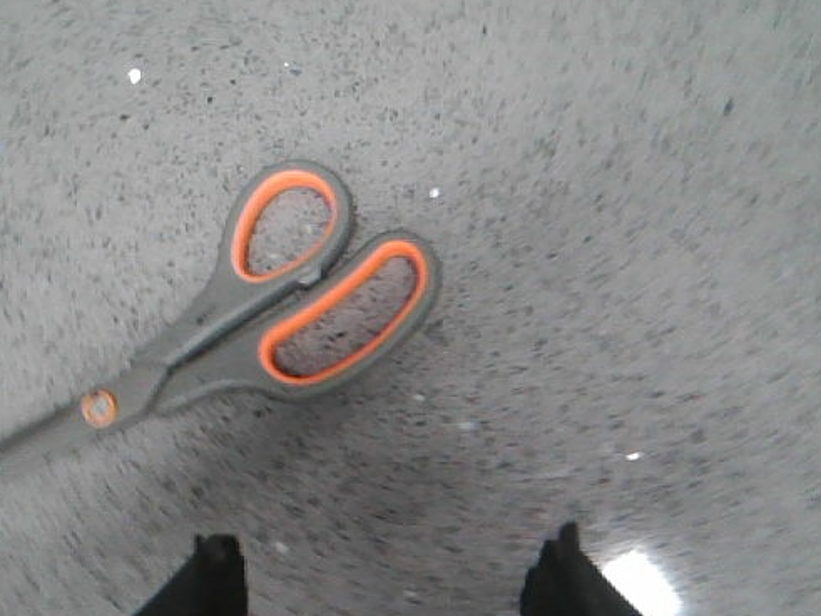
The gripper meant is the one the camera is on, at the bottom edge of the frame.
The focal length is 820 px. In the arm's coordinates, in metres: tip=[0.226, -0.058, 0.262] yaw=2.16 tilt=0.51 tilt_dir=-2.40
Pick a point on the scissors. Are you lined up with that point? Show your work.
Scissors: pixel (219, 349)
Where the gripper would land: (415, 535)
Gap right in the picture ≈ -0.064 m
Gap up in the picture ≈ 0.059 m
Picture right, in the arm's axes = (cos(yaw), sin(yaw)) = (cos(2.16), sin(2.16)) = (-0.556, 0.831)
Picture up, in the arm's axes = (-sin(yaw), cos(yaw)) = (-0.831, -0.556)
Move = gap right × picture right + gap up × picture up = -0.064 × (-0.556, 0.831) + 0.059 × (-0.831, -0.556) = (-0.013, -0.086) m
New position = tip + move = (0.226, -0.058) + (-0.013, -0.086) = (0.213, -0.144) m
Length of the move = √((-0.013)² + (-0.086)²) = 0.087 m
Lined up (within 0.02 m)? 0.087 ≥ 0.02, so no
